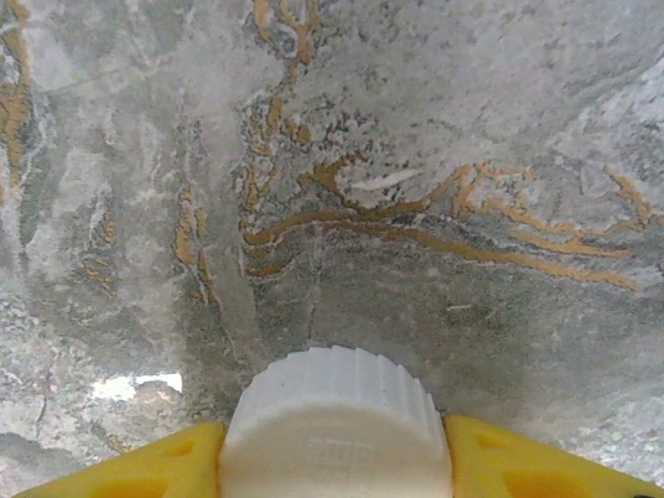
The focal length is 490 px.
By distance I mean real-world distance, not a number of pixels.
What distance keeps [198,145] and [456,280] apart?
0.048 meters

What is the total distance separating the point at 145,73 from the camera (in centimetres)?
7.5

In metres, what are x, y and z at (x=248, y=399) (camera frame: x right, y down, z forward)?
(-0.015, 0.026, 0.084)

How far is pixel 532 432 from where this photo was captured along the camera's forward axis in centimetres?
9.3

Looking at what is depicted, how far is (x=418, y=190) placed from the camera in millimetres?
79

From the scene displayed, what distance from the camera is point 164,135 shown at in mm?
77

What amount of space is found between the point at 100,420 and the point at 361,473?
5.6 centimetres

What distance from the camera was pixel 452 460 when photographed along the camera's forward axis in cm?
8.4

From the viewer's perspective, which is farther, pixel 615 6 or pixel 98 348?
pixel 98 348

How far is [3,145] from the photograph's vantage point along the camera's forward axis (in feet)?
0.260

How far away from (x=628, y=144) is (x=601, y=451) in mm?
60

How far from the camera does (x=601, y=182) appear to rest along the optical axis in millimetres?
77

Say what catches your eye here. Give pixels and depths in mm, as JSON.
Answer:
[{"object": "ribbed white cap", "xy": [336, 449], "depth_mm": 76}]

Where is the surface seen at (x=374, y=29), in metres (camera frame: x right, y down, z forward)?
(0.006, -0.032, 0.071)

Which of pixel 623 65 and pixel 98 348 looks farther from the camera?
pixel 98 348

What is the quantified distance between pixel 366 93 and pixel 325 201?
0.059 ft

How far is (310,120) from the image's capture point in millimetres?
76
